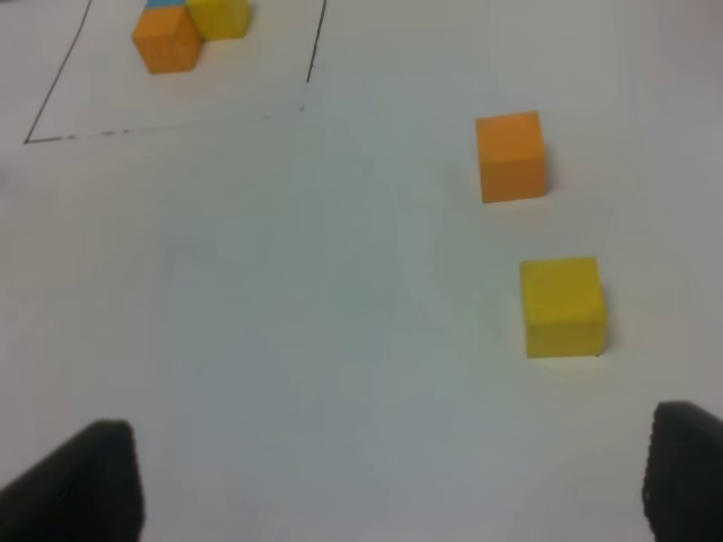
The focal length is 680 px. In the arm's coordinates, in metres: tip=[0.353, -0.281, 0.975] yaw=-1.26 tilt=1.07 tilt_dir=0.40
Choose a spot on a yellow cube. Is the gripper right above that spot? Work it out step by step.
Yellow cube: at (563, 302)
Going straight down, the gripper lands: below the picture
Offset right in the picture ≈ 0.073 m
Offset up in the picture ≈ 0.161 m
Picture right, in the arm's axes = (cos(yaw), sin(yaw)) = (cos(-1.26), sin(-1.26)) = (0.306, -0.952)
Picture up, in the arm's axes = (-sin(yaw), cos(yaw)) = (0.952, 0.306)
Move = offset right × picture right + offset up × picture up = 0.073 × (0.306, -0.952) + 0.161 × (0.952, 0.306) = (0.176, -0.020) m
New position = tip + move = (0.353, -0.281) + (0.176, -0.020) = (0.529, -0.301) m
Distance to move = √(0.176² + (-0.020)²) = 0.177 m
Lined up (within 0.02 m)? 0.177 ≥ 0.02, so no
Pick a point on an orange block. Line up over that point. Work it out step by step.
Orange block: at (511, 146)
Going straight down, the gripper lands: below the picture
Offset right in the picture ≈ 0.063 m
Offset up in the picture ≈ 0.282 m
Picture right, in the arm's axes = (cos(yaw), sin(yaw)) = (cos(-1.26), sin(-1.26)) = (0.306, -0.952)
Picture up, in the arm's axes = (-sin(yaw), cos(yaw)) = (0.952, 0.306)
Move = offset right × picture right + offset up × picture up = 0.063 × (0.306, -0.952) + 0.282 × (0.952, 0.306) = (0.288, 0.026) m
New position = tip + move = (0.353, -0.281) + (0.288, 0.026) = (0.641, -0.255) m
Distance to move = √(0.288² + 0.026²) = 0.289 m
Lined up already (within 0.02 m)? 0.289 ≥ 0.02, so no
